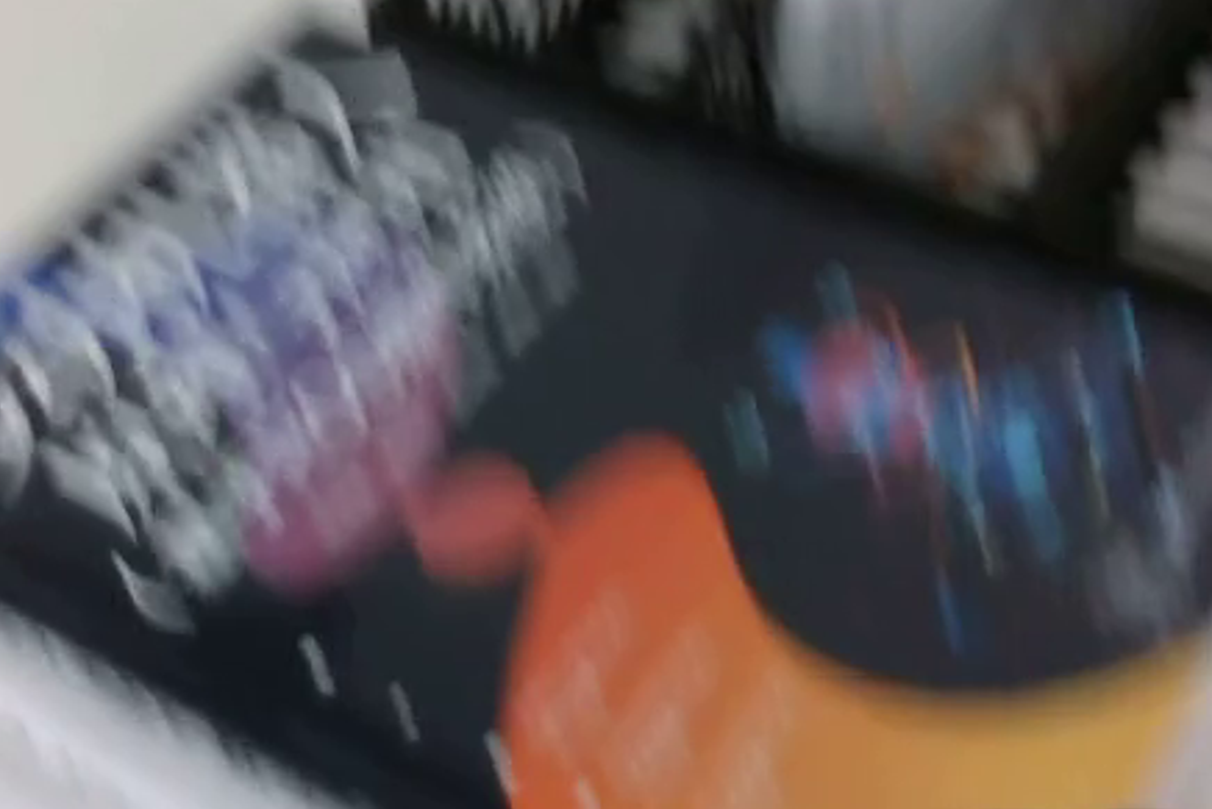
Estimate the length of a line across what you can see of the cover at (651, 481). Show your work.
Real size: about 23.8 cm
Edges: (122, 175), (1157, 774)
Size in the image = sqrt((1157 - 122)^2 + (774 - 175)^2) = 1196 px
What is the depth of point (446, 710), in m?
0.284
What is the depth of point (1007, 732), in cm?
27.6
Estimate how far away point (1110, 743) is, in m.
0.274
